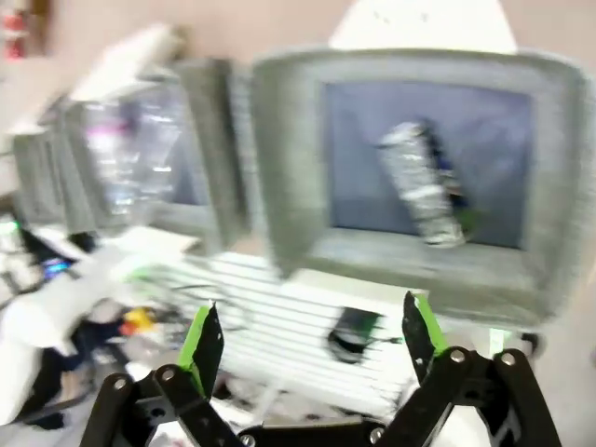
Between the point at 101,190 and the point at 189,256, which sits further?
the point at 101,190

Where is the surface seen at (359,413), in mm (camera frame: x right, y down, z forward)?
(159, 465, 765)

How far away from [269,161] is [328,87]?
0.323 feet

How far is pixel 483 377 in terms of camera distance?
92 mm

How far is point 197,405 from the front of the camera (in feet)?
0.271

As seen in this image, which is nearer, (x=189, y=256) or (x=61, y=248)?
(x=189, y=256)

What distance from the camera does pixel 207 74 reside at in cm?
32.4

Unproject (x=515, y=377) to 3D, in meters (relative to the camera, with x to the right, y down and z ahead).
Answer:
(0.070, 0.047, 0.085)

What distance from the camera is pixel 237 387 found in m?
0.944

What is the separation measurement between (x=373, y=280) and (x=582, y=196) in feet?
0.712

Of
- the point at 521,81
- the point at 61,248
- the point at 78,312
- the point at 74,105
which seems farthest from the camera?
the point at 78,312

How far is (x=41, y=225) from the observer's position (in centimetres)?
59.5

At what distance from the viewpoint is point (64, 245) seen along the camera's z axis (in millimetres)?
560

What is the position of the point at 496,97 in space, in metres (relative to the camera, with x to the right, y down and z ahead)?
(0.184, -0.122, 0.260)

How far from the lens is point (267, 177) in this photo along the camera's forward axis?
1.049 ft

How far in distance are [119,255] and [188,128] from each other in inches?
24.47

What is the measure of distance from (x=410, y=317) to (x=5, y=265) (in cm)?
220.0

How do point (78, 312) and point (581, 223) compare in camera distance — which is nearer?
point (581, 223)

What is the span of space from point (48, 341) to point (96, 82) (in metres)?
0.554

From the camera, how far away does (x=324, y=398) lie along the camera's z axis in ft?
2.594

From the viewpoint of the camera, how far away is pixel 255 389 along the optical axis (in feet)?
2.978

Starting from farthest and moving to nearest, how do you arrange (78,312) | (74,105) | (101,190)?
(78,312)
(101,190)
(74,105)

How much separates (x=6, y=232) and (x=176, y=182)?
5.420ft
